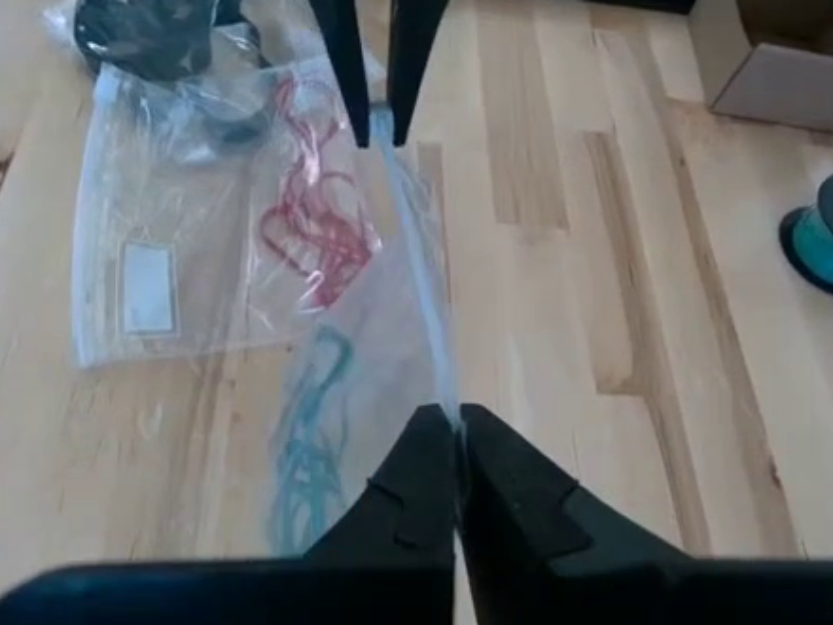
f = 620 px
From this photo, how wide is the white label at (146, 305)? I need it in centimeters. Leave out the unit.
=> 2.4
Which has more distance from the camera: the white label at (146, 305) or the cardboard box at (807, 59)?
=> cardboard box
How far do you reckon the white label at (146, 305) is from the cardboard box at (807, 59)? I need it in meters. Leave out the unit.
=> 0.413
